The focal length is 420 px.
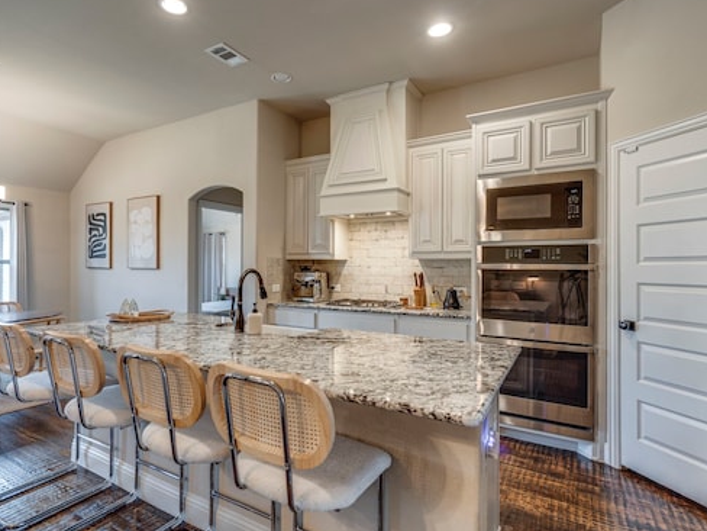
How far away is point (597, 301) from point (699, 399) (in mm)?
789

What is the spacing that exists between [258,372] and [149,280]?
4.56 meters

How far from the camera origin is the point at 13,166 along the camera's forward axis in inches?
202

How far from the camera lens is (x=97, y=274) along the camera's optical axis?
5792 mm

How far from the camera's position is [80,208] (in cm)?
600

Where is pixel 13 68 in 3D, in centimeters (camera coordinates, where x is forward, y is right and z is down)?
(350, -303, -175)

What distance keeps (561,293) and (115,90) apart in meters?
4.42

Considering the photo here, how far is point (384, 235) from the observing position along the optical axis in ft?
15.3

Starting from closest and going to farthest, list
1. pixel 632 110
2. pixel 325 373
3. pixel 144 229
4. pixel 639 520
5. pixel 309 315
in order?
1. pixel 325 373
2. pixel 639 520
3. pixel 632 110
4. pixel 309 315
5. pixel 144 229

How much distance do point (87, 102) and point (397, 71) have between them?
327cm

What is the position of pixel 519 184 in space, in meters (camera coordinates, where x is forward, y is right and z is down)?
(3.35, 1.24, -0.61)

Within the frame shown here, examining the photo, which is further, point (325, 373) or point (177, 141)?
point (177, 141)

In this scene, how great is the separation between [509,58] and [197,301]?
13.3 ft

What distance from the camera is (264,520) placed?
1898mm

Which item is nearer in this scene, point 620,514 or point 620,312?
point 620,514

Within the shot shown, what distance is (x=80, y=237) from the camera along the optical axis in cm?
601

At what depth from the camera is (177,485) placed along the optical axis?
85.3 inches

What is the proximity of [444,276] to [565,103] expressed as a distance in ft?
5.91

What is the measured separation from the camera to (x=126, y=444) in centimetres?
238

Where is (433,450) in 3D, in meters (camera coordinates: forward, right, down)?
(1.55, 0.28, 0.66)

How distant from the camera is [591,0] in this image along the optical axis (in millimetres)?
2947

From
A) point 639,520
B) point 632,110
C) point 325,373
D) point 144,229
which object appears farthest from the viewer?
point 144,229

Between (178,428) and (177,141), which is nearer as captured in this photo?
(178,428)
